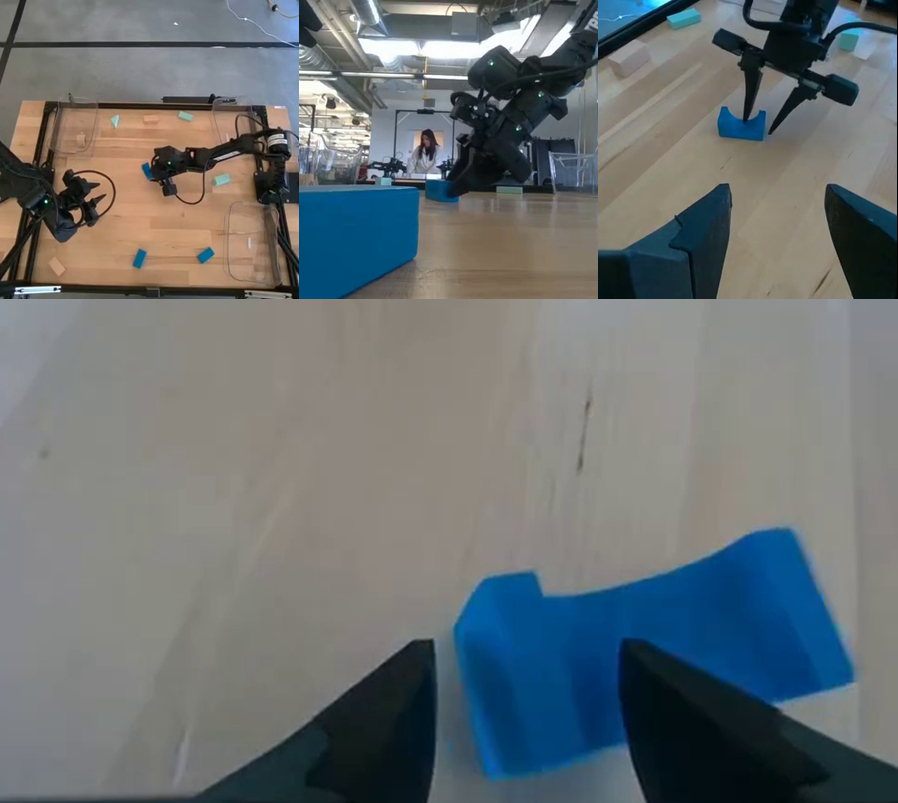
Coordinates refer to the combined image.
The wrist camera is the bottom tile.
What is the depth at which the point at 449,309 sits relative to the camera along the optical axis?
15.0 centimetres

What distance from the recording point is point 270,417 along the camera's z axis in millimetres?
130

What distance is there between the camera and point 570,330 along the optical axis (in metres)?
0.154

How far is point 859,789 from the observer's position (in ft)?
0.177

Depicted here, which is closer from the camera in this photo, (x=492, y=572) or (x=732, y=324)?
(x=492, y=572)

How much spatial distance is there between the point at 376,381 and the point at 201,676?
74 mm

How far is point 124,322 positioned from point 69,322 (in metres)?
0.011

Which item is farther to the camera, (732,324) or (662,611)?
(732,324)

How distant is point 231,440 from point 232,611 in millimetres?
37

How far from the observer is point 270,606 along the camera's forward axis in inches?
4.47

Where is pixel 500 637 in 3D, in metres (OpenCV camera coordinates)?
(0.010, 0.016, 0.109)

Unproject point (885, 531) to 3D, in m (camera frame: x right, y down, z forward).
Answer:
(0.111, -0.005, 0.143)

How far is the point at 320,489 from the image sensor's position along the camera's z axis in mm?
125

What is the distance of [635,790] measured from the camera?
0.356 feet

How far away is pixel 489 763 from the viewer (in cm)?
10.5

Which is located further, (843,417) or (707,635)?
(843,417)

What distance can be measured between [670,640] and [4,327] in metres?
0.151

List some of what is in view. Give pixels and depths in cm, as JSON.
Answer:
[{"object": "notch", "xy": [531, 668], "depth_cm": 10.7}]
